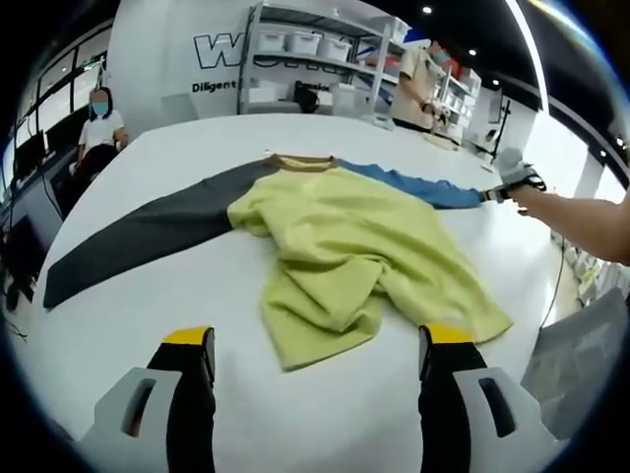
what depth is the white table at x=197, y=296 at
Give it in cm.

About 15.3 centimetres

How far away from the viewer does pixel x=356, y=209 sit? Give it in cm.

About 27.9 centimetres

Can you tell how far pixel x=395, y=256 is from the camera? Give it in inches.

About 8.2 inches

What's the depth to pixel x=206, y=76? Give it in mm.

About 1556 millimetres

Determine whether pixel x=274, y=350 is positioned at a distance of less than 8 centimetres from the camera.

No

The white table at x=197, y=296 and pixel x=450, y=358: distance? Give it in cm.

About 18.4 centimetres

